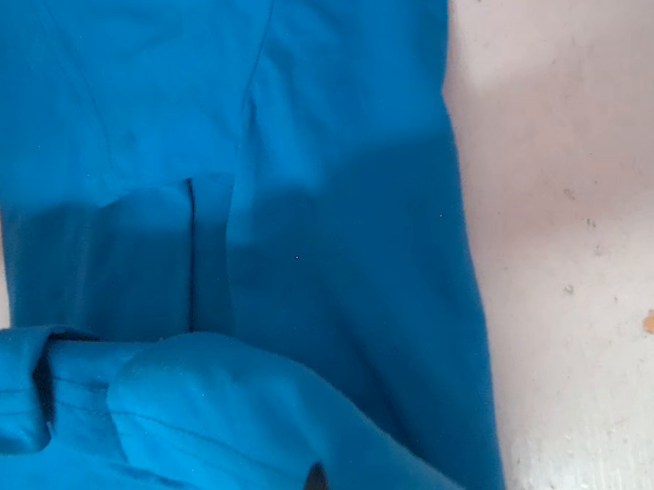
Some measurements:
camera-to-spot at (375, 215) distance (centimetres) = 18
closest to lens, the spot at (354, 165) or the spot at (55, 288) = spot at (354, 165)
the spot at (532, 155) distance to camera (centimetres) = 17
